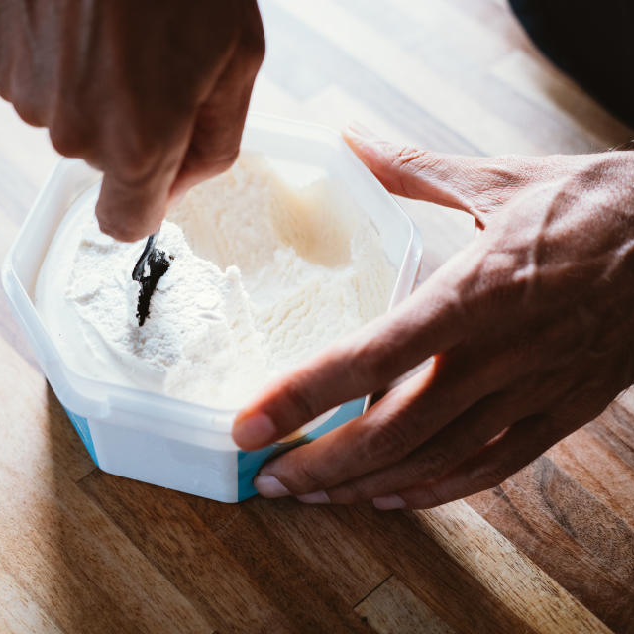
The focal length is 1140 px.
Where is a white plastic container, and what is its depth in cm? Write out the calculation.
Pixel: (161, 418)
Endpoints: (84, 442), (352, 154)
Size in the image = √((352 - 84)² + (442 - 154)²) = 393 px
Physical size ≈ 16.5 cm
Depth = focal length × physical size / size in the image = 1140 × 16.5 / 393 = 47.9 cm
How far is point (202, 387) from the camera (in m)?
0.47
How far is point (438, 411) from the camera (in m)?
0.44
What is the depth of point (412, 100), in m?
0.63
